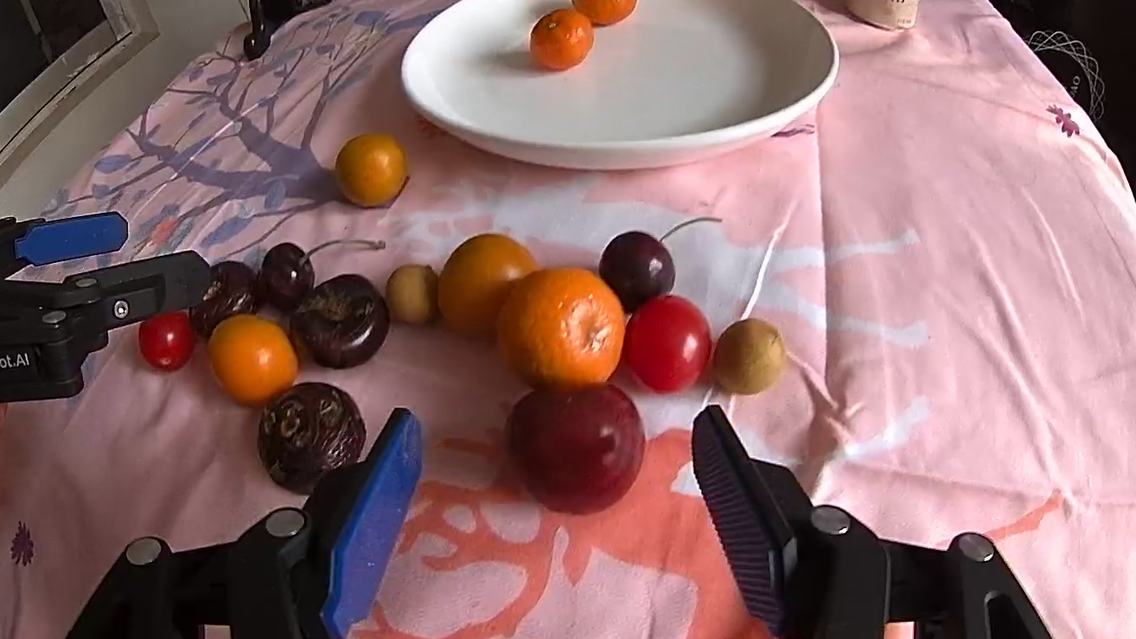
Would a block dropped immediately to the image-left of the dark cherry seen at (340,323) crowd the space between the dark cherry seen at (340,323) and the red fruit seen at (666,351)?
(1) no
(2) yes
(1)
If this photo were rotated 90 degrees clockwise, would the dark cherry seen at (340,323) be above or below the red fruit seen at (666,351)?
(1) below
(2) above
(2)
